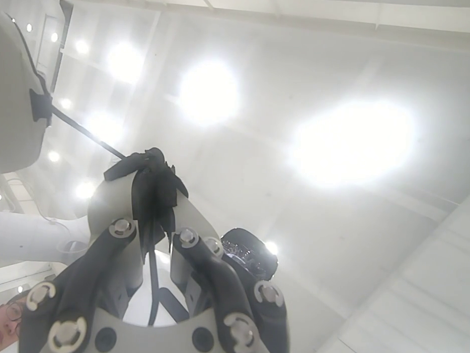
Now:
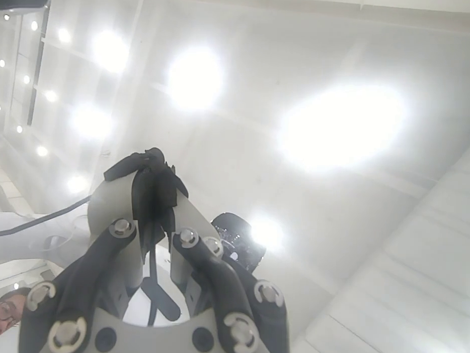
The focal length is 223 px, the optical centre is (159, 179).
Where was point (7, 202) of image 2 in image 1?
[18, 205]
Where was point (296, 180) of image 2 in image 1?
[307, 196]
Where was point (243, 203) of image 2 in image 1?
[254, 218]
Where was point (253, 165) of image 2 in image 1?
[263, 179]
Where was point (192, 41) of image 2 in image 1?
[205, 55]
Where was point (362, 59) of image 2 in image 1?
[377, 77]
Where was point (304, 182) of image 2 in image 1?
[316, 199]
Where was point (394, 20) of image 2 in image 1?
[411, 39]
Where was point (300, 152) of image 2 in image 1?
[312, 167]
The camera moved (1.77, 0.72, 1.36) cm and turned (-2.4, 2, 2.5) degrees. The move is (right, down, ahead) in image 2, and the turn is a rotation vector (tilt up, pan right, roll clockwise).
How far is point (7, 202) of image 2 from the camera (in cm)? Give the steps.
In image 1: (18, 205)
Lens distortion: small
With the camera's turn undone = (18, 205) rotated by (2.4, -2, -2.5) degrees = (9, 202)
Parallax in x = 9 - 7 = 2 px, too small to triangulate
Estimated depth ≈ 604.1 cm
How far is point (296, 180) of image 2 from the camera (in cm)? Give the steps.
In image 1: (307, 196)
Lens distortion: small
With the camera's turn undone = (307, 196) rotated by (2.4, -2, -2.5) degrees = (296, 180)
Parallax in x = 296 - 296 = 0 px, too small to triangulate
Estimated depth ≈ 418.2 cm
